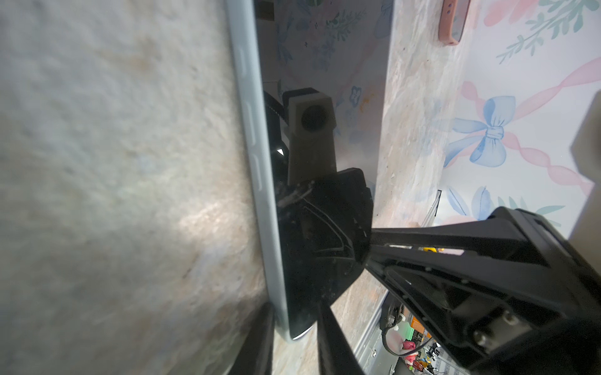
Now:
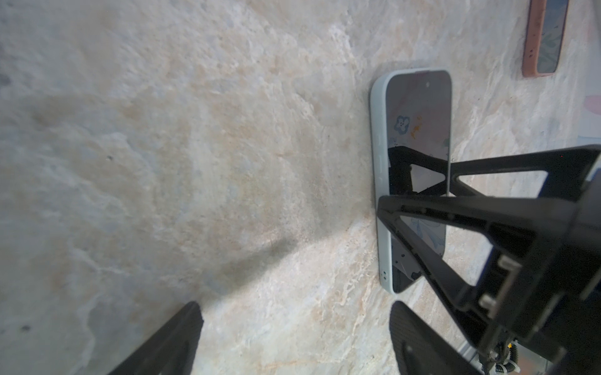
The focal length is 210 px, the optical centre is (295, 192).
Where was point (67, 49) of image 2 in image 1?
out of view
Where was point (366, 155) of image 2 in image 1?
[224, 103]
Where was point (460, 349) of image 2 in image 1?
[367, 328]
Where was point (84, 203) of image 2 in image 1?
out of view
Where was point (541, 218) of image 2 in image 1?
moved
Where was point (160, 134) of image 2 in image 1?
out of view
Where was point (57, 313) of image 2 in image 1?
out of view
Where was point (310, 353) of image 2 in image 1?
out of view
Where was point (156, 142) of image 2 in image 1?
out of view
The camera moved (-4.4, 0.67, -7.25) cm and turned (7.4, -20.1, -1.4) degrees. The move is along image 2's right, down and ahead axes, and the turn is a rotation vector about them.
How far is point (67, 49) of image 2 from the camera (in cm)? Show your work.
Same point in image 1: out of view, so can't triangulate
Depth by eye ≈ 6.7 cm
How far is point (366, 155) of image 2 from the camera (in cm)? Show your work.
Same point in image 1: (224, 103)
Lens distortion: small
Without the rotation = (224, 103) rotated by (-7.4, 20.1, 1.4) degrees = (303, 137)
Disparity in x = 303 - 366 = -63 px
Pixels from centre = 303 - 295 = 8 px
Depth = (focal length * move right - pixels from centre * move ahead) / disparity = (210 * (-4.4) - 8 * (-7.25)) / (-63) = (-924 - (-58)) / (-63) = -866 / (-63) = 13.7 cm
